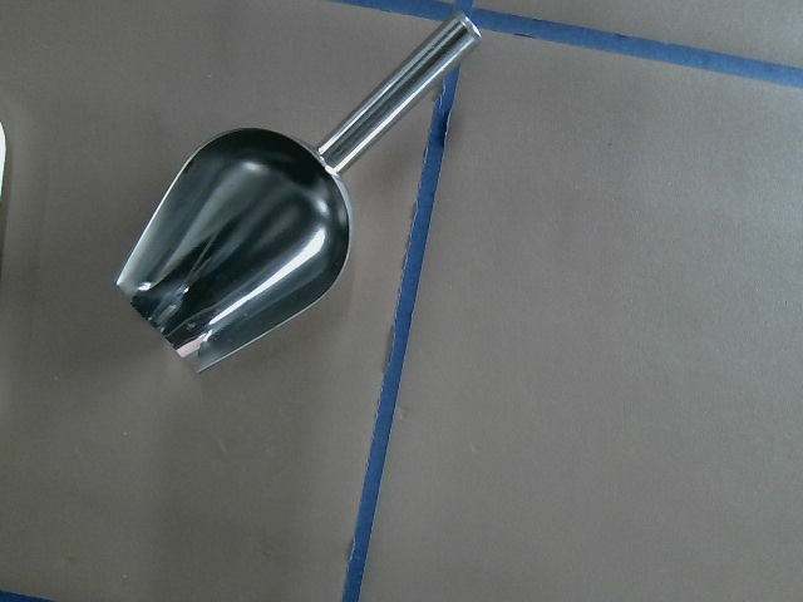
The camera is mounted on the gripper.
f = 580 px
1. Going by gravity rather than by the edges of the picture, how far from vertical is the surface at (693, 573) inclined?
90°
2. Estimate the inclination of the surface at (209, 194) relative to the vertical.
78°
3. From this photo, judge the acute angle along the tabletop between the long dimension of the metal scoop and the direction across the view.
43°
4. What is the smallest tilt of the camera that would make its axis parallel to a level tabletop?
83°
